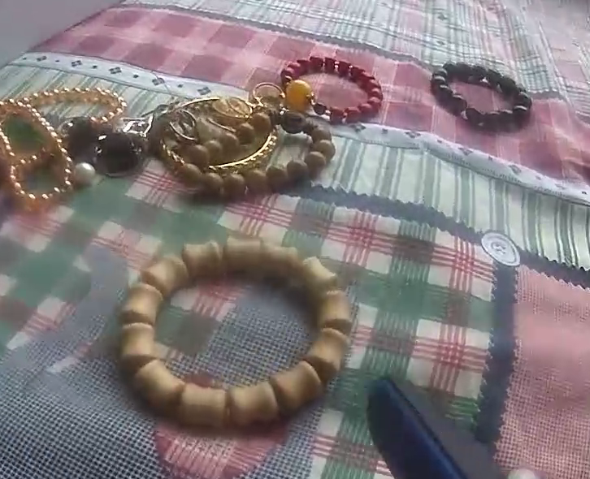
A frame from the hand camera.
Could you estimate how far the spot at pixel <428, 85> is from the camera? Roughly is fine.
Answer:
0.33 m.
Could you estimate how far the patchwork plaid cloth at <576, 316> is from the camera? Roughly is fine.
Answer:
0.22 m.
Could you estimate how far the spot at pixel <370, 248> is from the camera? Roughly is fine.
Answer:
0.23 m.
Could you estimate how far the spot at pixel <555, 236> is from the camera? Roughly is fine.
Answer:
0.25 m.
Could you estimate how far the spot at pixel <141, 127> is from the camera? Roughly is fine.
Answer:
0.25 m.
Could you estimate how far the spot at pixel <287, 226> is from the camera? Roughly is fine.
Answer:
0.24 m.
